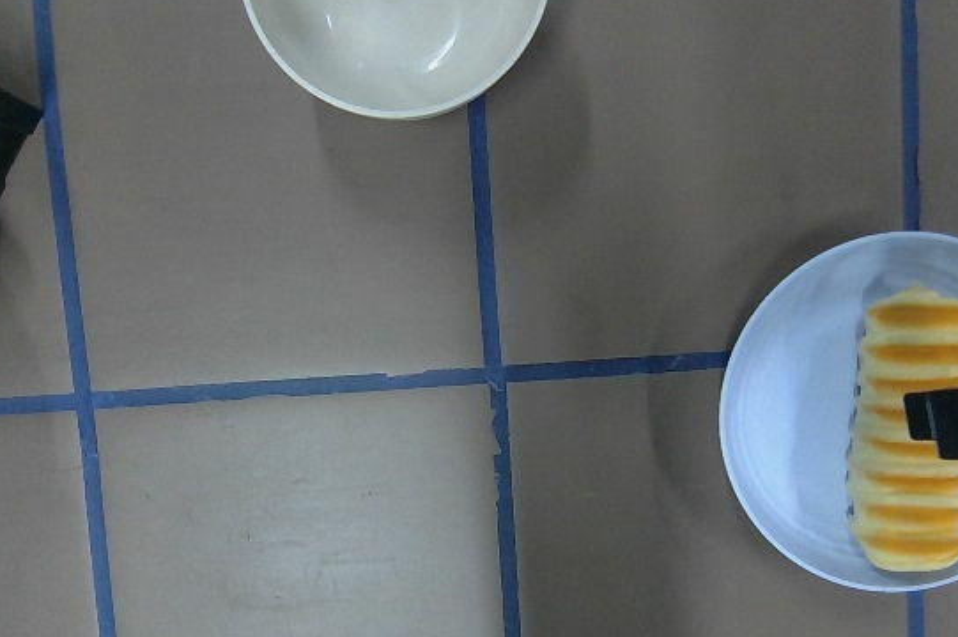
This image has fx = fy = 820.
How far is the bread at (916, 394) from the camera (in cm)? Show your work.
Physical size ≈ 15.5 cm
Endpoints: (913, 570), (918, 287)
Size in pixels = √((918 − 913)² + (570 − 287)²) = 283 px
Distance from the camera = focal length × physical size / size in pixels = 820 × 15.5 / 283 = 44.9 cm
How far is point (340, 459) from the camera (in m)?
0.484
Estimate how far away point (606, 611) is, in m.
0.492
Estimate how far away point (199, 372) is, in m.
0.480
